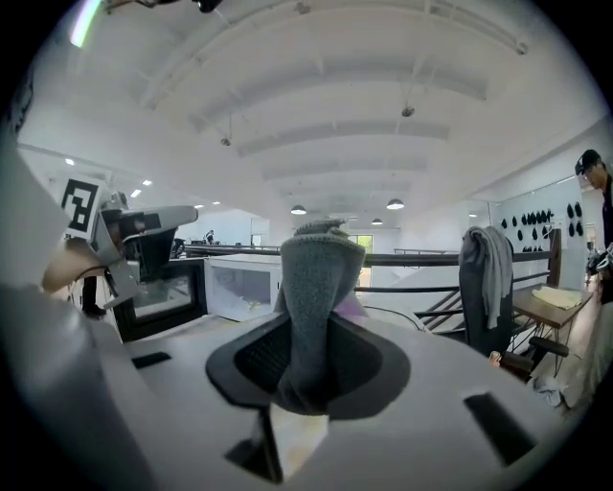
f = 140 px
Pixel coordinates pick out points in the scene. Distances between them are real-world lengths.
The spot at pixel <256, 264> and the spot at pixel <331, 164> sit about 4.31 meters from each other.
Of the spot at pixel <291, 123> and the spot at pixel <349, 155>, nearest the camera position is the spot at pixel <291, 123>.
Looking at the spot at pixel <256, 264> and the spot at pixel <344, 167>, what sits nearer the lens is the spot at pixel <256, 264>.
